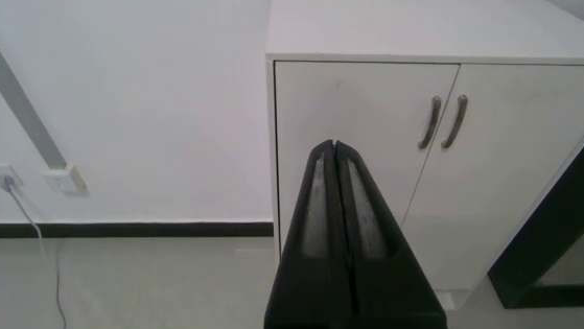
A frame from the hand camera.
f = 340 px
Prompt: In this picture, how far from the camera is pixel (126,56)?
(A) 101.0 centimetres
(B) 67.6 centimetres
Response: B

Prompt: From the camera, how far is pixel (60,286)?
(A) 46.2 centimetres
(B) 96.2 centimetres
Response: B

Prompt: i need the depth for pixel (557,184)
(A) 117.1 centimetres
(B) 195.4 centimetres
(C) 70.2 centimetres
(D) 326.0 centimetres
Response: C

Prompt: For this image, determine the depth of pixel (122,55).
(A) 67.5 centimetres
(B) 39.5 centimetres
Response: A

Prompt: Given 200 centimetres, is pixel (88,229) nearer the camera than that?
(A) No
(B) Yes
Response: B

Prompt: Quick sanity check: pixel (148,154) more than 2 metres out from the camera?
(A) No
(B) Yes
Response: A

